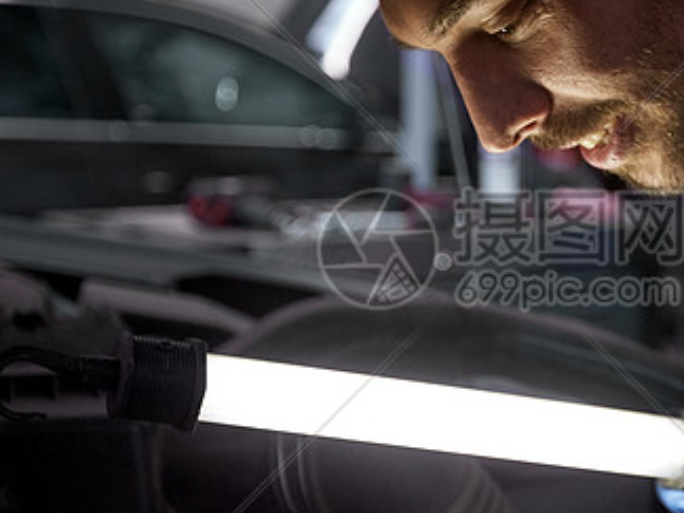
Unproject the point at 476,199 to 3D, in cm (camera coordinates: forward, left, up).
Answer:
(268, -29, 12)

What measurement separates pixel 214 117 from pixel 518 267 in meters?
2.75

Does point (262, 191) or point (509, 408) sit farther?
point (262, 191)

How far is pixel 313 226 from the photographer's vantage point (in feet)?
10.7

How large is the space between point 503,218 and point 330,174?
235 cm

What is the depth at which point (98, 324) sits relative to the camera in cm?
149

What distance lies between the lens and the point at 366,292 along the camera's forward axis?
2.02 meters

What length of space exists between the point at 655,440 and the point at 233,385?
42 cm

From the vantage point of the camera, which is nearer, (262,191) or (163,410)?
(163,410)

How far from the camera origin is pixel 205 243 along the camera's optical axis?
2876 millimetres

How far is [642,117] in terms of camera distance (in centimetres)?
124

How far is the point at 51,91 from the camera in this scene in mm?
4585

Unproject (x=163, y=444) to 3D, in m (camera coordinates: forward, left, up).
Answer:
(1.23, 0.17, -0.18)

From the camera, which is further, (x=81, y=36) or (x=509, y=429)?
(x=81, y=36)

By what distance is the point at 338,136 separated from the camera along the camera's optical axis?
5029 mm

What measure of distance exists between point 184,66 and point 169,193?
60 cm

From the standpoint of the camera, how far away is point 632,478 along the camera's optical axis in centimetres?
126

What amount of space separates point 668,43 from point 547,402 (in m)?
0.37

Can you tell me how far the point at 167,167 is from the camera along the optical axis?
468 cm

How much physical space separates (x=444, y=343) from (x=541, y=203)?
1283mm

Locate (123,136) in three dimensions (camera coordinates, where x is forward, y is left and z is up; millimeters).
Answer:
(4630, 785, 439)
